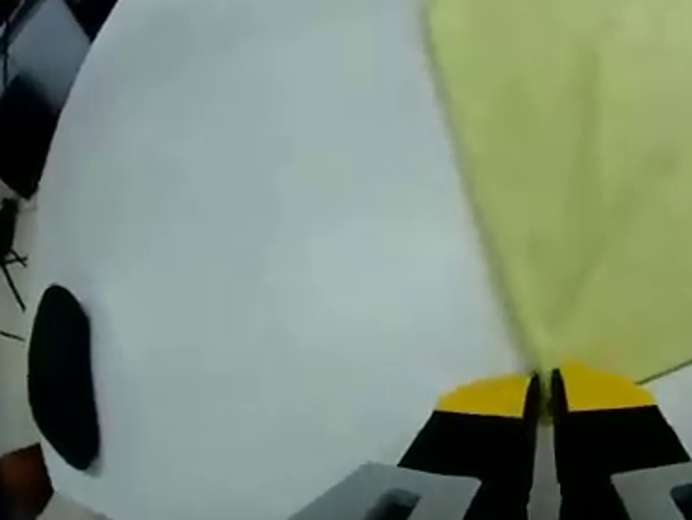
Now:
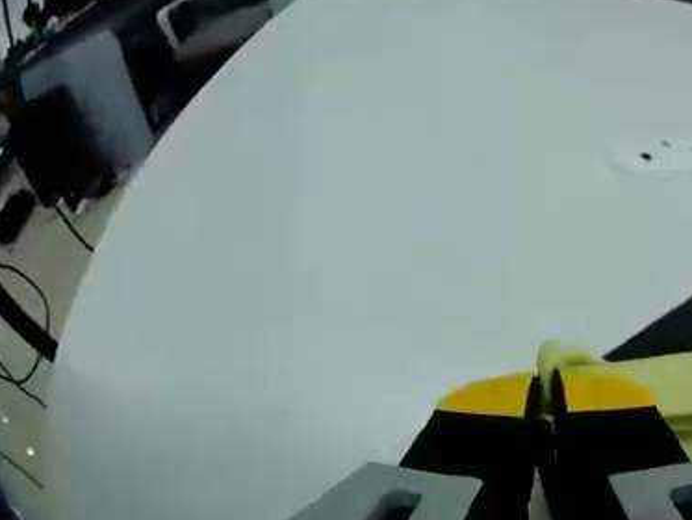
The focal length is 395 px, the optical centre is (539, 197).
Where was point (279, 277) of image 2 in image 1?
out of view
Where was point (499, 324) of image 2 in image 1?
out of view
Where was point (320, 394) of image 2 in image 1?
out of view
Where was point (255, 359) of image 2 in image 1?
out of view
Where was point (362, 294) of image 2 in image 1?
out of view
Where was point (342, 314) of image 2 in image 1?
out of view
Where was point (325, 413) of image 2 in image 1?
out of view
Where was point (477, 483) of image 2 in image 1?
on the gripper
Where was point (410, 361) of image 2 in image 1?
out of view
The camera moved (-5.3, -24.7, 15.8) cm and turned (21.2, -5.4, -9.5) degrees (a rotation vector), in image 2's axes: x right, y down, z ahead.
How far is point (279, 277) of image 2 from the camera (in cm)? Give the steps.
Match in image 1: out of view, so can't triangulate
Depth ≈ 19.8 cm
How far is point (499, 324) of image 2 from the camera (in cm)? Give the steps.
Match in image 1: out of view, so can't triangulate
Depth ≈ 20.4 cm
